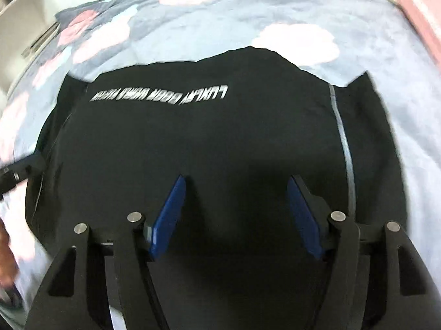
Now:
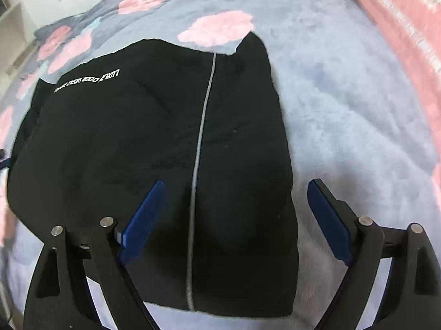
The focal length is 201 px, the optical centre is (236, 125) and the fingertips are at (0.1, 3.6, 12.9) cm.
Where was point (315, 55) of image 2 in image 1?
[398, 93]
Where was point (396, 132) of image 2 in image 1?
out of view
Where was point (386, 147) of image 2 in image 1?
out of view
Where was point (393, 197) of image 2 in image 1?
out of view
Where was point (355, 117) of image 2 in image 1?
[432, 163]
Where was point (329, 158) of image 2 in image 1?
[416, 199]
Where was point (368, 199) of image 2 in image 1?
[436, 234]
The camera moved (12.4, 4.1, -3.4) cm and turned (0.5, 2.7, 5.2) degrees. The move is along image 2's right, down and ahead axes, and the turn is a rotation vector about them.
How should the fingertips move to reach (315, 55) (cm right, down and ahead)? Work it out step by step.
Match in image 1: (398, 93)
Lens distortion: too large to triangulate
Depth by eye ≈ 30.0 cm
Right of the camera ≈ 13.0 cm
Down from the camera ≈ -11.7 cm
From the fingertips = (right, down, depth) − fingertips = (13.0, -11.7, 30.0) − (0.1, 3.6, 12.9) = (12.9, -15.3, 17.1) cm
Would the fingertips close on that exact spot? no
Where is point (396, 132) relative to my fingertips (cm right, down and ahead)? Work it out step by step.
Match in image 1: out of view, so can't triangulate
Depth by eye ≈ 20.4 cm
Right of the camera ≈ 21.2 cm
Down from the camera ≈ 0.9 cm
From the fingertips = (right, down, depth) − fingertips = (21.2, 0.9, 20.4) − (0.1, 3.6, 12.9) = (21.1, -2.7, 7.5) cm
Would the fingertips close on that exact spot? no
